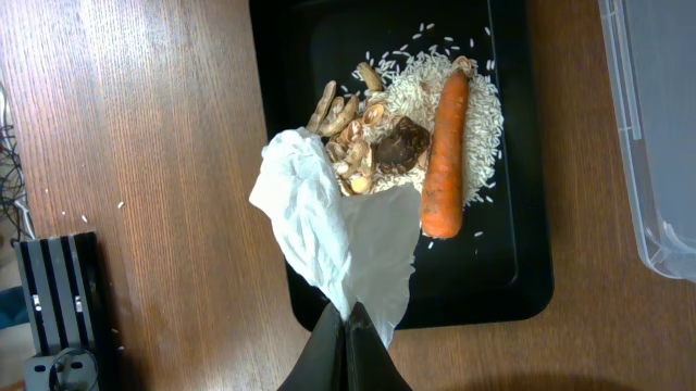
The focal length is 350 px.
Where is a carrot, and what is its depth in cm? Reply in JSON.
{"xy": [443, 188], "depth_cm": 25.1}
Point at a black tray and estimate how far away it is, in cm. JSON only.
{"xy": [482, 278], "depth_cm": 28.4}
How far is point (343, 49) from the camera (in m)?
0.283
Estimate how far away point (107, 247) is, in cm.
31.8
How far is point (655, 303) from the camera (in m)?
0.275
